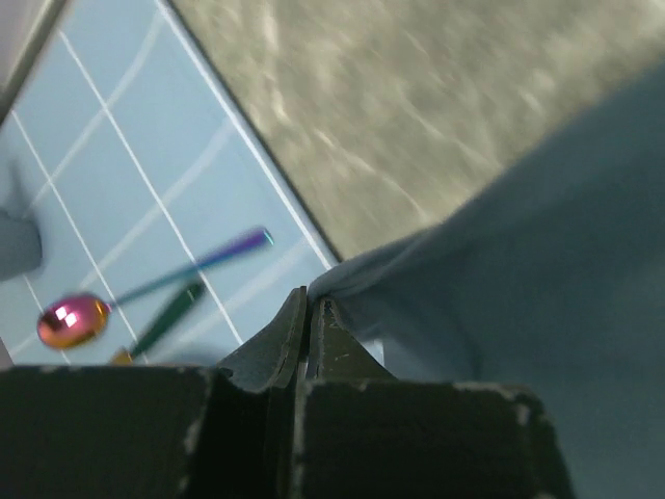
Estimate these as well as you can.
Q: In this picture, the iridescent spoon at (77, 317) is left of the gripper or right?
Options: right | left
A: left
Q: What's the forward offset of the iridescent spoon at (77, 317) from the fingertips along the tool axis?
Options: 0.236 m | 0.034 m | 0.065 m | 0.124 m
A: 0.065 m
